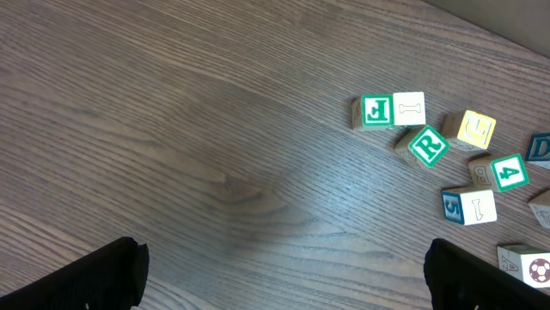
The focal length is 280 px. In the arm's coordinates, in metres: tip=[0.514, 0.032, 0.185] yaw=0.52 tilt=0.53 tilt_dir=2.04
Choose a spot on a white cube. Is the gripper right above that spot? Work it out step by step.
White cube: pixel (409, 109)
Where the gripper would land: (268, 202)
Gap right in the picture ≈ 0.129 m
Gap up in the picture ≈ 0.089 m
Picture right, in the arm's axes = (cos(yaw), sin(yaw)) = (cos(0.52), sin(0.52)) = (0.868, 0.497)
Picture up, in the arm's axes = (-sin(yaw), cos(yaw)) = (-0.497, 0.868)
Move = gap right · picture right + gap up · picture up = 0.129 · (0.868, 0.497) + 0.089 · (-0.497, 0.868) = (0.068, 0.141) m
Target = tip + move = (0.514, 0.032) + (0.068, 0.141) = (0.582, 0.173) m
Distance to move = √(0.068² + 0.141²) = 0.157 m
Lined up (within 0.02 m)? 0.157 ≥ 0.02, so no
